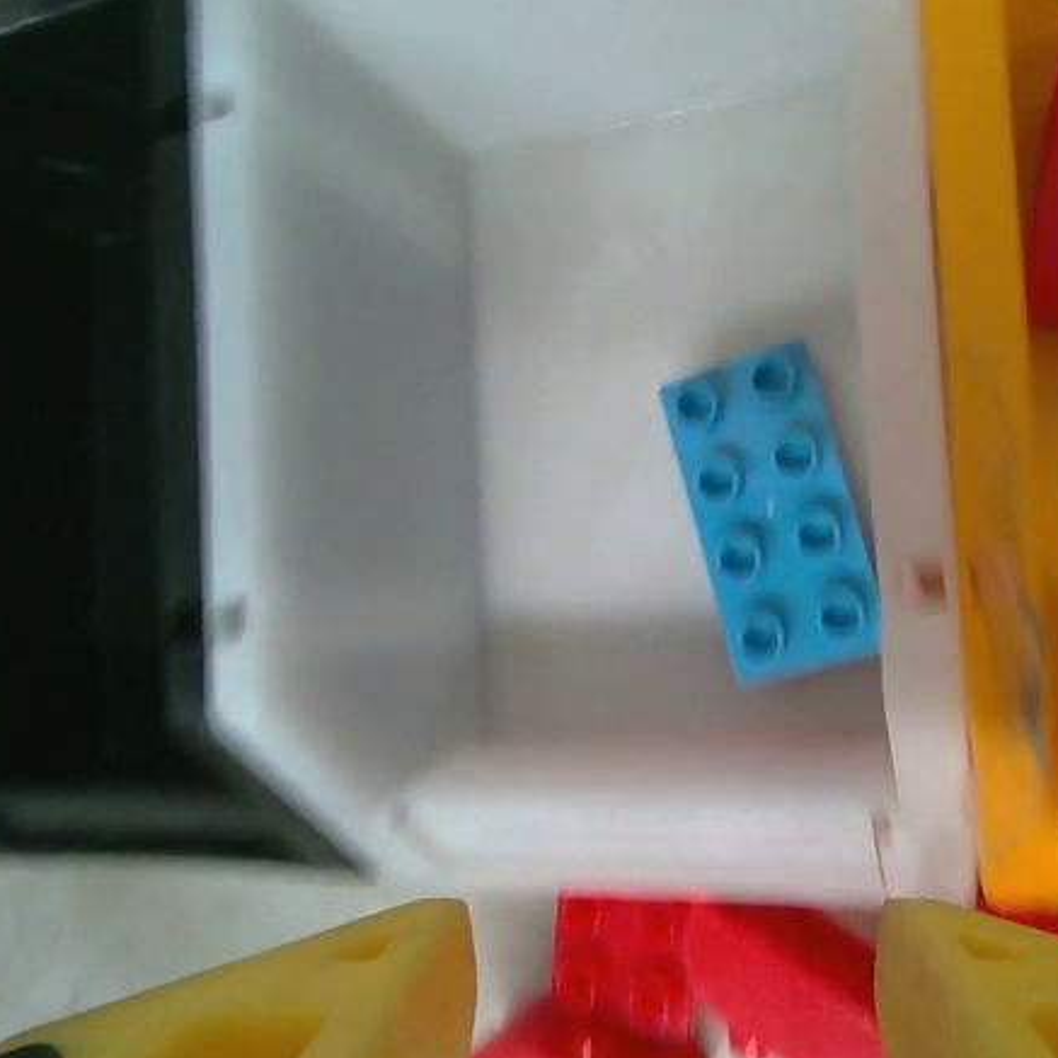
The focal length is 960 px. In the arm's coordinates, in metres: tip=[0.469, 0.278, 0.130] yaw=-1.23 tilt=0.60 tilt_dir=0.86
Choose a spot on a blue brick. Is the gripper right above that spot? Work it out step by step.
Blue brick: pixel (751, 429)
Spot straight below the gripper: (812, 813)
Error right in the image ≈ -0.014 m
Error up in the image ≈ 0.072 m
Image right, in the arm's axes = (cos(yaw), sin(yaw)) = (cos(-1.23), sin(-1.23)) = (0.334, -0.942)
Image up, in the arm's axes = (-sin(yaw), cos(yaw)) = (0.942, 0.334)
Move = error right × image right + error up × image up = -0.014 × (0.334, -0.942) + 0.072 × (0.942, 0.334) = (0.063, 0.037) m
Target = tip + move = (0.469, 0.278) + (0.063, 0.037) = (0.532, 0.315) m
Distance to move = √(0.063² + 0.037²) = 0.073 m
Lined up (within 0.02 m)? 0.073 ≥ 0.02, so no
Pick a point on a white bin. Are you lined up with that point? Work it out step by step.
White bin: pixel (492, 214)
Spot straight below the gripper: (812, 813)
Error right in the image ≈ -0.082 m
Error up in the image ≈ 0.134 m
Image right, in the arm's axes = (cos(yaw), sin(yaw)) = (cos(-1.23), sin(-1.23)) = (0.334, -0.942)
Image up, in the arm's axes = (-sin(yaw), cos(yaw)) = (0.942, 0.334)
Move = error right × image right + error up × image up = -0.082 × (0.334, -0.942) + 0.134 × (0.942, 0.334) = (0.099, 0.122) m
Target = tip + move = (0.469, 0.278) + (0.099, 0.122) = (0.568, 0.400) m
Distance to move = √(0.099² + 0.122²) = 0.157 m
Lined up (within 0.02 m)? 0.157 ≥ 0.02, so no
